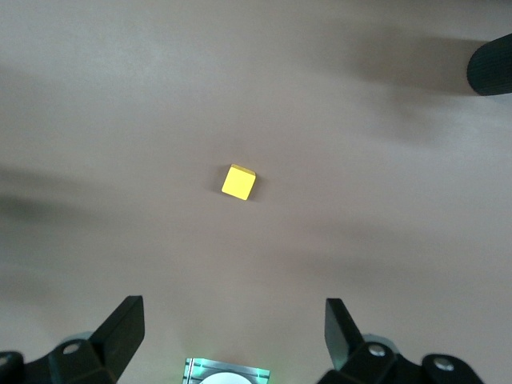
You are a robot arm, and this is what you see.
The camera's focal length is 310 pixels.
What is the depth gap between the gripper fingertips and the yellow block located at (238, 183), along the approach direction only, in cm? 41.2 centimetres.
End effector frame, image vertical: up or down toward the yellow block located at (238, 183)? Up.
